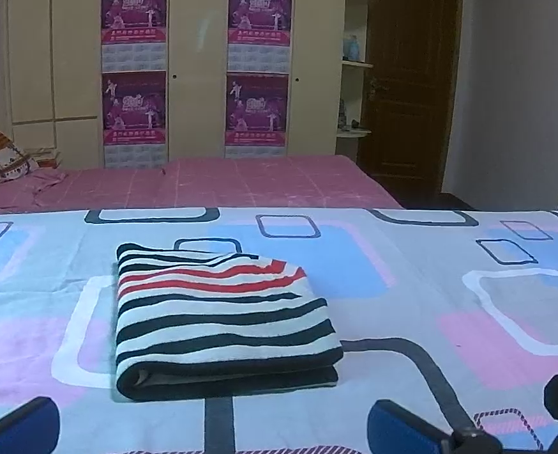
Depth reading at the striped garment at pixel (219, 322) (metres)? About 0.43 metres
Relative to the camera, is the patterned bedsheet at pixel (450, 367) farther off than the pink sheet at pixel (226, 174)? No
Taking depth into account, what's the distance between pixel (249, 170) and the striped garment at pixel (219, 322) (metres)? About 1.75 metres
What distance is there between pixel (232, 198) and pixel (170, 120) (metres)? About 1.30 metres
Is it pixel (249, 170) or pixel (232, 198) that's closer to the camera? Pixel (232, 198)
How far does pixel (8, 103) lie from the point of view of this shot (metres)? About 2.45 metres
